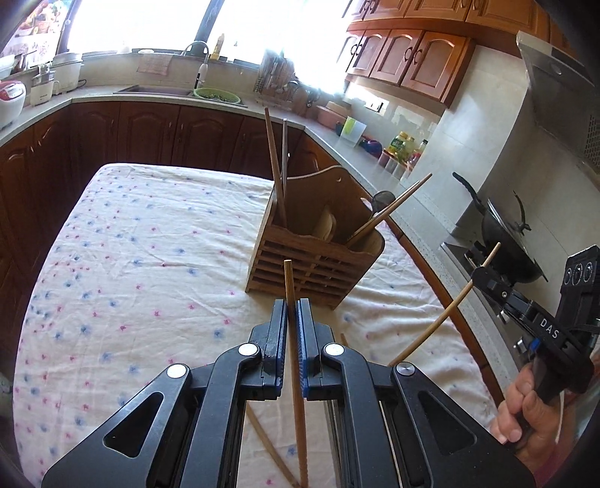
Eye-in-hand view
Prompt: which one closer to camera, the floral tablecloth at (150,244) or the dish rack at (276,75)? Use a full sentence.
Response: In this photo, of the floral tablecloth at (150,244) and the dish rack at (276,75), the one closer to the camera is the floral tablecloth.

Prompt: Could you estimate how far the spot at pixel (243,434) is from the camera? Round it. Use a full sentence.
Response: The spot at pixel (243,434) has a depth from the camera of 7 inches.

Prompt: please estimate depth for the spot at pixel (186,155)
Round it. Use a full sentence.
Response: The spot at pixel (186,155) has a depth from the camera of 45 inches.

